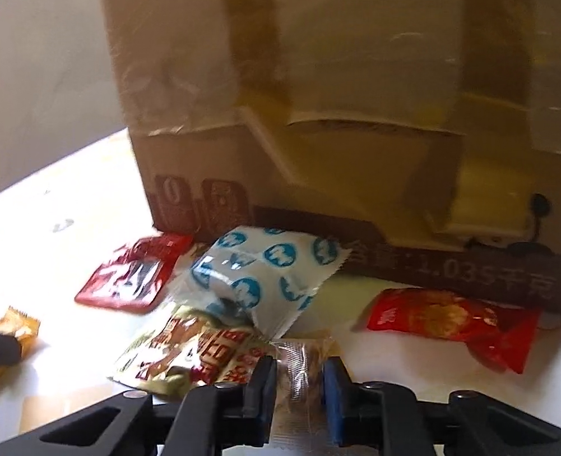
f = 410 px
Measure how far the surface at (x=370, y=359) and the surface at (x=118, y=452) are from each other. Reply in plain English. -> Roughly 14.0 centimeters in a straight line.
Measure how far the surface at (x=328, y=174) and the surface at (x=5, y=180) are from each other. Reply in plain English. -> Roughly 122.4 centimeters in a straight line.
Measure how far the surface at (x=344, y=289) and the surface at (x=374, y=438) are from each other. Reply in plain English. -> Roughly 14.7 centimeters in a straight line.
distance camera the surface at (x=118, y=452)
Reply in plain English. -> Maybe 6.4 centimeters.
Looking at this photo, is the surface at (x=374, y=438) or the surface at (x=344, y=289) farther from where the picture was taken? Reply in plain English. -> The surface at (x=344, y=289) is deeper.
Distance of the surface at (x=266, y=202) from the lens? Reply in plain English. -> Looks like 24.5 centimeters.
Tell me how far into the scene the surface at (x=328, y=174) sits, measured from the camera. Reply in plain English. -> I'd say 21.5 centimeters.
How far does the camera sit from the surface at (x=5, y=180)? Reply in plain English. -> Approximately 107.1 centimeters.
